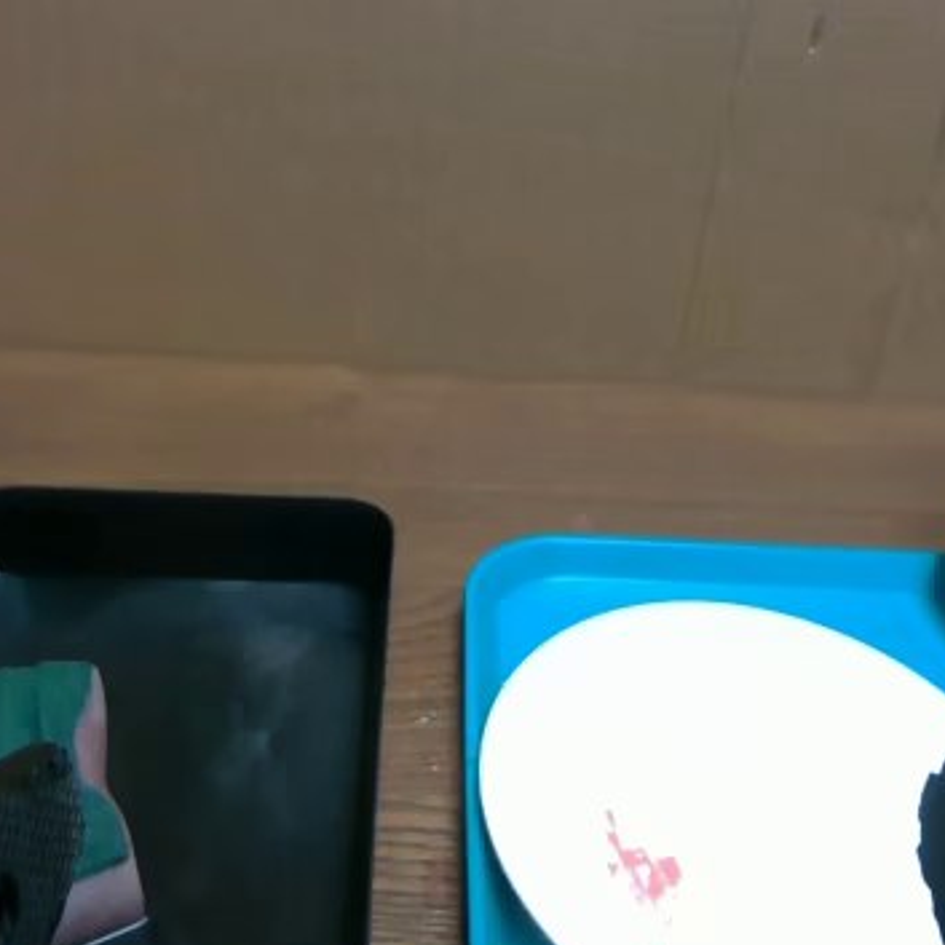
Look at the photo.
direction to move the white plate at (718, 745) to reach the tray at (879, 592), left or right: right
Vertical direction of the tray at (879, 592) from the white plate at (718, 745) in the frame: up
